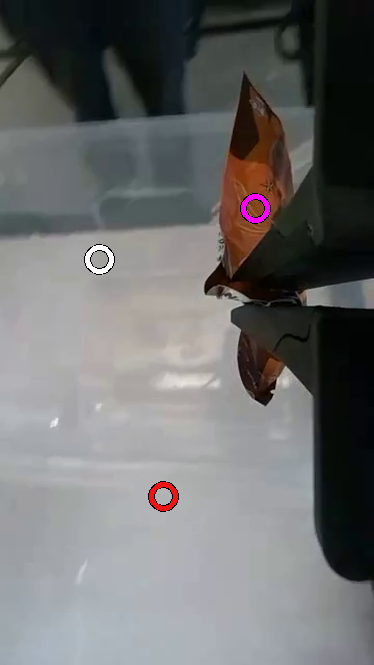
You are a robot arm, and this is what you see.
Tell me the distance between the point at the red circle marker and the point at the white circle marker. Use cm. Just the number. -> 22.9
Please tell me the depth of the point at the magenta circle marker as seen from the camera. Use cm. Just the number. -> 11.5
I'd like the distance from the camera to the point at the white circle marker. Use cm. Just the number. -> 33.9
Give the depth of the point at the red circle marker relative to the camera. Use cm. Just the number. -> 27.8
